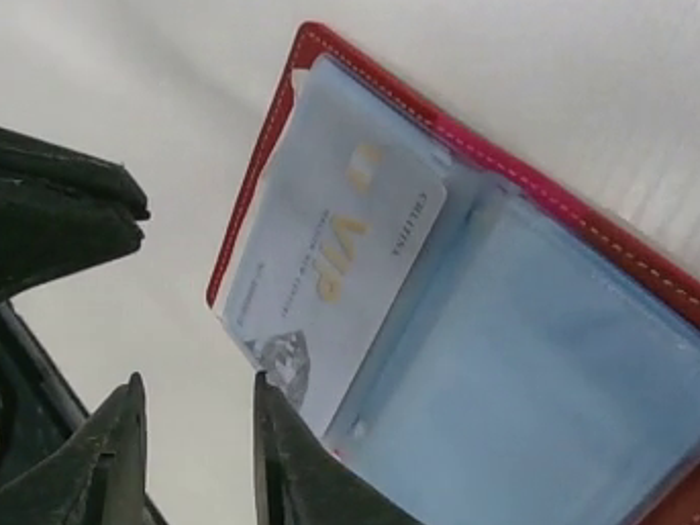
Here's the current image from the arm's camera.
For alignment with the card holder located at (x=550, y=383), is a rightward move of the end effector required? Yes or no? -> Yes
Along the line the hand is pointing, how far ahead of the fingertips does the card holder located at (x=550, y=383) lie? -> Approx. 1.6 centimeters
